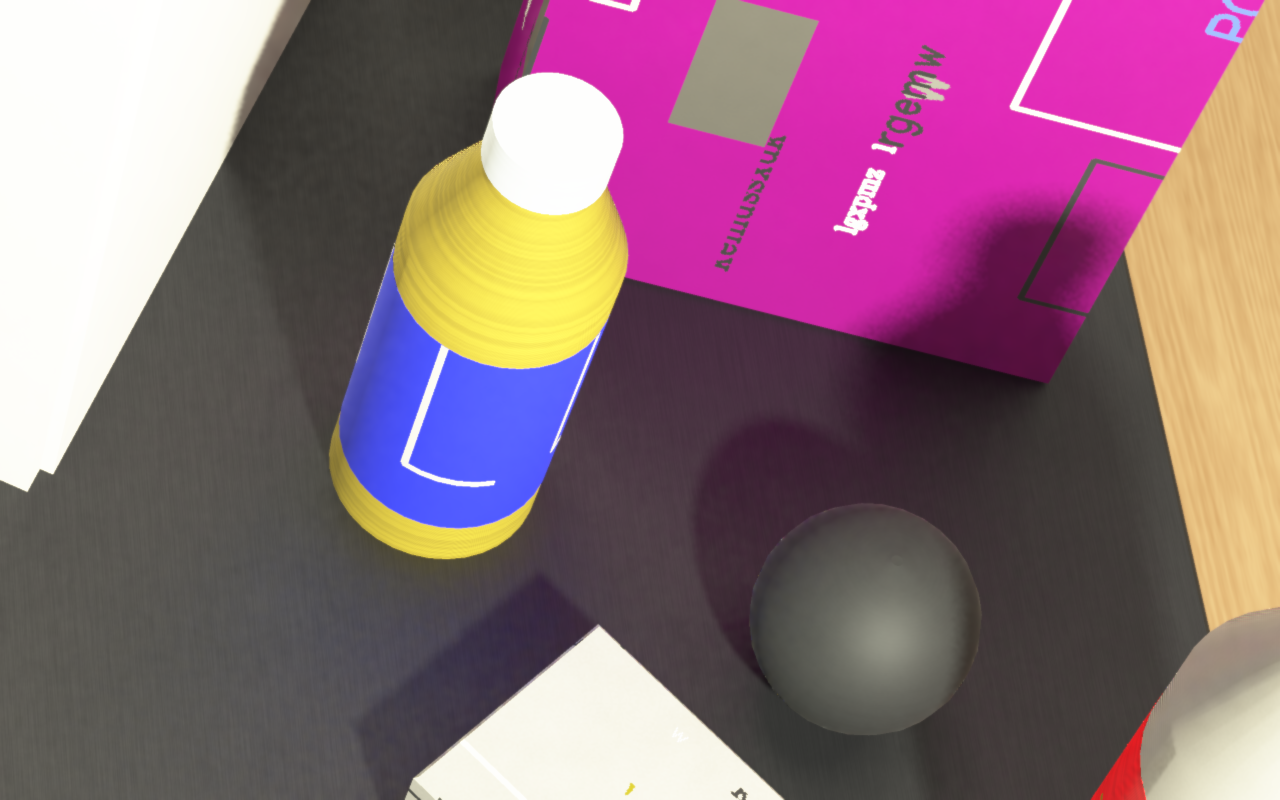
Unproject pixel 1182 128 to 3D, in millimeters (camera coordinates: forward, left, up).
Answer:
(1081, -132, 66)

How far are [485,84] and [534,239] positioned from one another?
0.187 metres

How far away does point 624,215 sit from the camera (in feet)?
3.738

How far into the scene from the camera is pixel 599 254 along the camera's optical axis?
3.343ft

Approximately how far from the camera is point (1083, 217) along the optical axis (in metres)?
1.114

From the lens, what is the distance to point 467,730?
1078 millimetres

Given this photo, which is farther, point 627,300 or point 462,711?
point 627,300

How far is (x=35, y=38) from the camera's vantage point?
0.946 meters

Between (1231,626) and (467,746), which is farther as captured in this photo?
(467,746)

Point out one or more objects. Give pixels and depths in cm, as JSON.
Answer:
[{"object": "ball", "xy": [865, 619], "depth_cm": 105.9}]

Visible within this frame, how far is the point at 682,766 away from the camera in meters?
1.051

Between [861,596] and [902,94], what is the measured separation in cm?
12.5

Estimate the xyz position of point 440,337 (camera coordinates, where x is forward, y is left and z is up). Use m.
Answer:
(1.029, 0.046, 0.014)

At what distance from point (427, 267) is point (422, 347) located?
24mm

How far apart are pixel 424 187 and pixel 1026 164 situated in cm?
16.2

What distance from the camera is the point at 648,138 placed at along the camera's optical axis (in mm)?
1112

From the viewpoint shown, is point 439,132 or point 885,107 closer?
point 885,107

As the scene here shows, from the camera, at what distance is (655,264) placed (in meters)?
1.155
